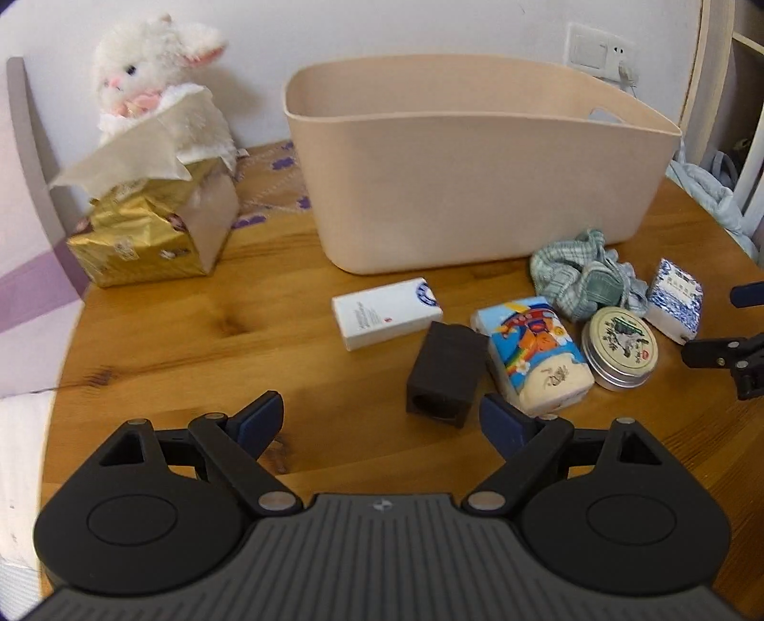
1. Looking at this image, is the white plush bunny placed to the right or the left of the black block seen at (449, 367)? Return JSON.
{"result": "left"}
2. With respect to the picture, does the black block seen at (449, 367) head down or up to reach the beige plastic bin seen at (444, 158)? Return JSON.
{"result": "up"}
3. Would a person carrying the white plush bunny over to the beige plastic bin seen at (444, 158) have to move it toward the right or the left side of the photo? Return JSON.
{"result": "right"}
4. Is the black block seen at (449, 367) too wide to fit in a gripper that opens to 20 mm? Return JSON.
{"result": true}
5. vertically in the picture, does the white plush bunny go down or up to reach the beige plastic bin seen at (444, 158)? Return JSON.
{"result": "down"}
